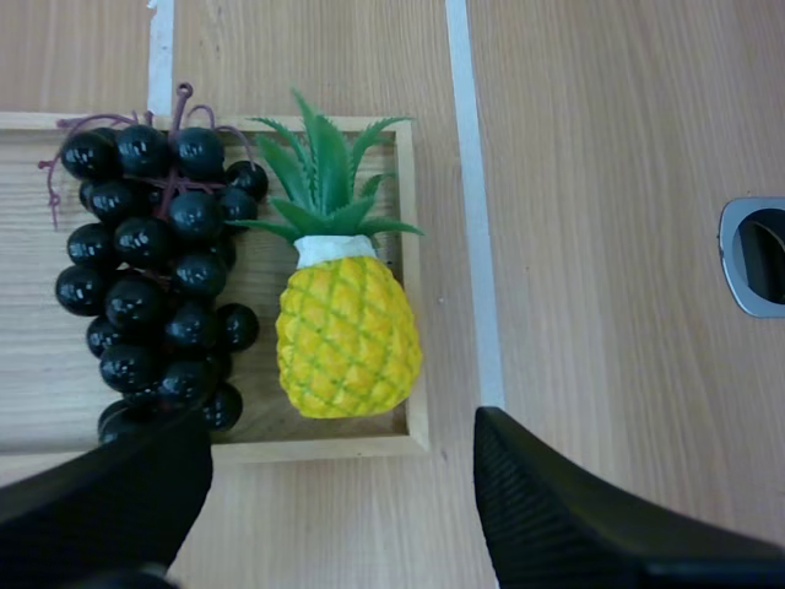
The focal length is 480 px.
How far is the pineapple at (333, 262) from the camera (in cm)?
18.6
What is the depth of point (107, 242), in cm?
18.9
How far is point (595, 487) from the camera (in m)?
0.074
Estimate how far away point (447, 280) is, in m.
0.246
